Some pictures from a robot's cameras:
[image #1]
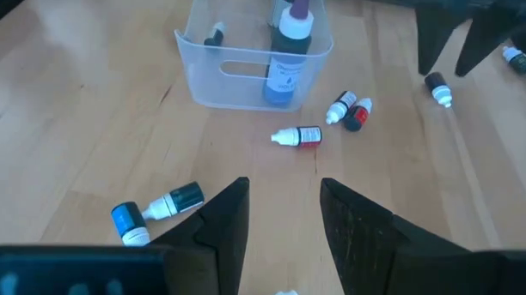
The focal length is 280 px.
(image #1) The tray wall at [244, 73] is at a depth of 10 inches.
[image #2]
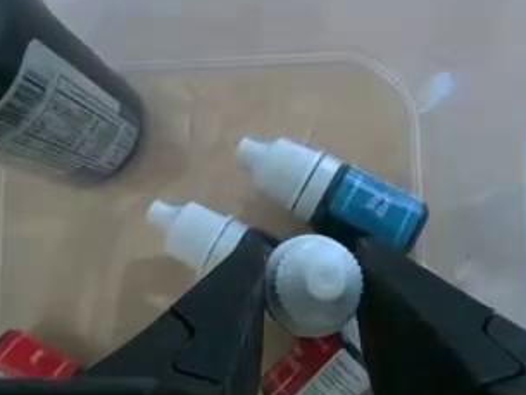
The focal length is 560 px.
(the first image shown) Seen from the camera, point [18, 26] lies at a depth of 13 inches.
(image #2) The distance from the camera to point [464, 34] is 6 inches.
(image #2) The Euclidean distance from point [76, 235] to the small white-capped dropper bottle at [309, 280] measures 3 inches.
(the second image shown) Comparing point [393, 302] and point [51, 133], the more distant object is point [51, 133].
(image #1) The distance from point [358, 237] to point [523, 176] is 13 inches.
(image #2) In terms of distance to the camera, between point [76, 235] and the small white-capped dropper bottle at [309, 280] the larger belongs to point [76, 235].
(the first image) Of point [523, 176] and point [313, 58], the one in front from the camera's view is point [313, 58].
